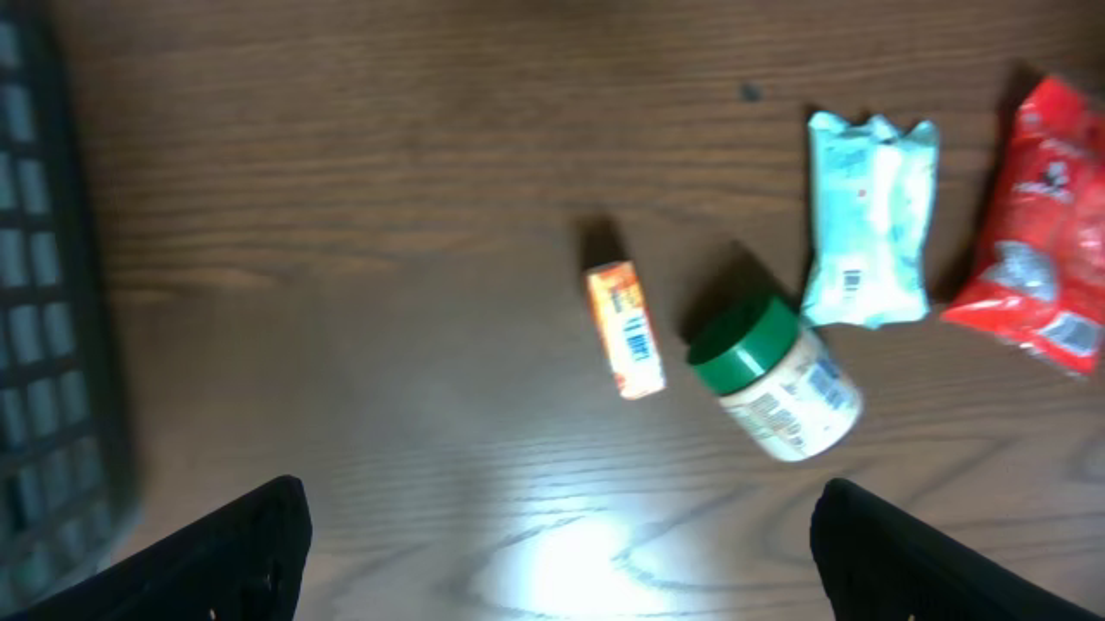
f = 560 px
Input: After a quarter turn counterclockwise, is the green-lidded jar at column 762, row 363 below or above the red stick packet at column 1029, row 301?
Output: below
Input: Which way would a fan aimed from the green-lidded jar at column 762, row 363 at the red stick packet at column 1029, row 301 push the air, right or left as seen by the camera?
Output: right
